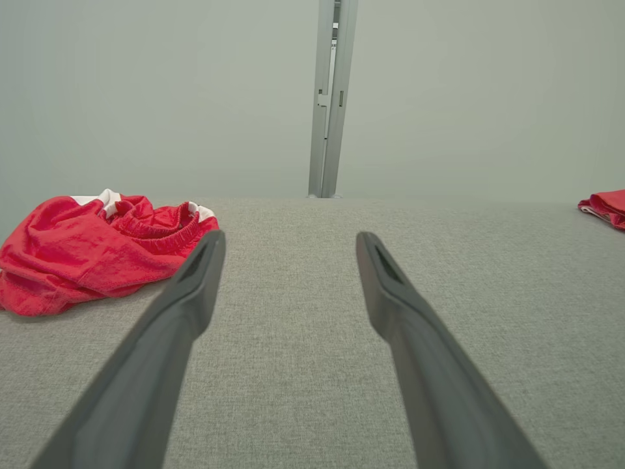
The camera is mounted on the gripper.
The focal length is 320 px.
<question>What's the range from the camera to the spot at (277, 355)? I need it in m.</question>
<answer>0.25 m</answer>
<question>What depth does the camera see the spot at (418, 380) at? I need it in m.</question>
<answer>0.07 m</answer>
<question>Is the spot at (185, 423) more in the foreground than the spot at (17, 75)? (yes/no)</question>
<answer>yes</answer>
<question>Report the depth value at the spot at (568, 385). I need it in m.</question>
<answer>0.25 m</answer>
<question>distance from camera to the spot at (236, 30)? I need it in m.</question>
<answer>0.64 m</answer>
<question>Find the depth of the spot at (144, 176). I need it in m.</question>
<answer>0.77 m</answer>
